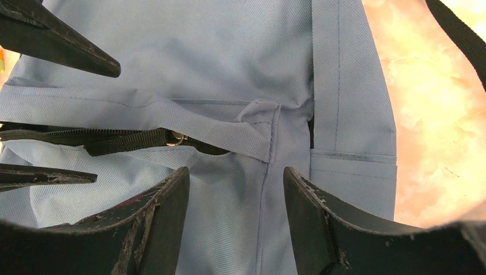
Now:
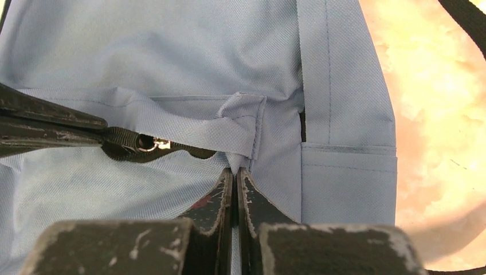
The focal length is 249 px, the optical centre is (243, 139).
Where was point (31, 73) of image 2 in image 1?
[56, 72]
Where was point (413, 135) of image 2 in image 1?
[411, 144]
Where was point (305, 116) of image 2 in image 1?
[314, 124]
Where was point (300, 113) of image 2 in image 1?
[309, 121]
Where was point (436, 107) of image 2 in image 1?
[433, 119]
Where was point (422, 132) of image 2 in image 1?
[419, 141]
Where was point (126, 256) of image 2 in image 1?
on the gripper
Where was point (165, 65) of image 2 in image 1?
[184, 70]
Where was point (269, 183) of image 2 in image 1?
[278, 182]
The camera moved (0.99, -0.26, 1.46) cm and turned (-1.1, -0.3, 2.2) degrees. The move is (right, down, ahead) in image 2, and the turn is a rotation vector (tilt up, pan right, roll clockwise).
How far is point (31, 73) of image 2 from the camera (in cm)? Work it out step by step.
Match in image 1: (56, 72)
Lens distortion: small
Without the rotation = (56, 72) rotated by (1.1, 0.3, -2.2) degrees = (55, 74)
Disparity in x = 55 - 31 = 24 px
Pixels from centre = 55 - 243 = -188 px
Depth = (focal length · move right - pixels from centre · move ahead) / disparity = (249 · 0.99 - (-188) · 1.46) / 24 = (246.51 - (-274.48)) / 24 = 520.99 / 24 = 21.7 cm
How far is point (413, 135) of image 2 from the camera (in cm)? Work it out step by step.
Match in image 1: (411, 144)
Lens distortion: small
Without the rotation = (411, 144) rotated by (1.1, 0.3, -2.2) degrees = (413, 133)
Disparity in y = 133 - 135 = -2 px, too small to triangulate
Depth by eye ≈ 19.9 cm
